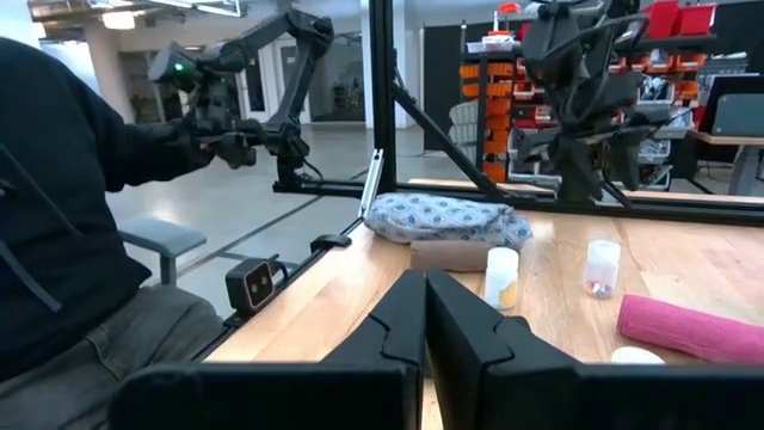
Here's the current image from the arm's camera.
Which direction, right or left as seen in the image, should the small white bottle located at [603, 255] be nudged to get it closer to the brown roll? Left
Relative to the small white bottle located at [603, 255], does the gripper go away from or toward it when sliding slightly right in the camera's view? Toward
